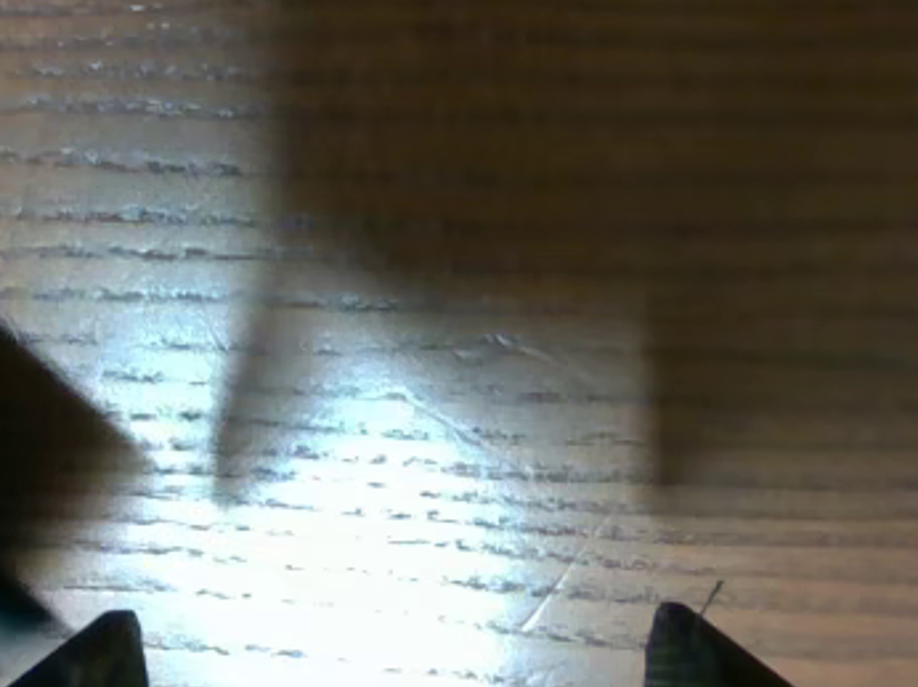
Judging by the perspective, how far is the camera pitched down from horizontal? 70 deg
